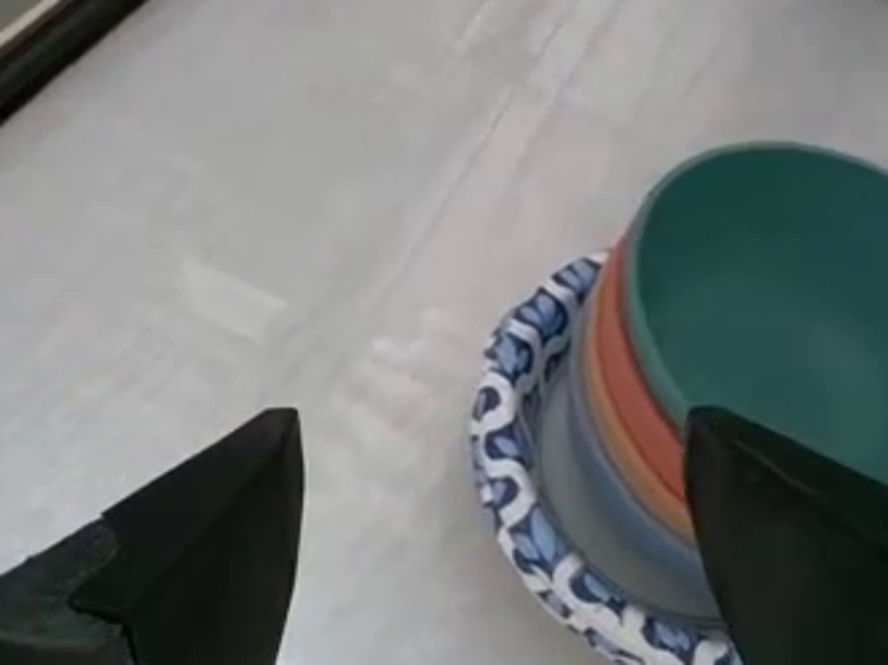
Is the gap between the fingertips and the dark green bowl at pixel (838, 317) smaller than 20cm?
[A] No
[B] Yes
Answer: A
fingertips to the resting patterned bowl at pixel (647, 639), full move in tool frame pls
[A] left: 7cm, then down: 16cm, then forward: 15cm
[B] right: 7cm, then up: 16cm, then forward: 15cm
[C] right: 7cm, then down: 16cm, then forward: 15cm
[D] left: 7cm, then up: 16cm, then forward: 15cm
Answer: C
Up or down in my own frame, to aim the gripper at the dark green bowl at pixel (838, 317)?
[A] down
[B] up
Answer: A
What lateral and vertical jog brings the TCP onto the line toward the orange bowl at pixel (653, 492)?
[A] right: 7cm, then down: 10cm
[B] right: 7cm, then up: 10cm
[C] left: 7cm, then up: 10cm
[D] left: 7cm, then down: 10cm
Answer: A
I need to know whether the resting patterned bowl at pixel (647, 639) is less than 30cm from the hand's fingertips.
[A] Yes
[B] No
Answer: A
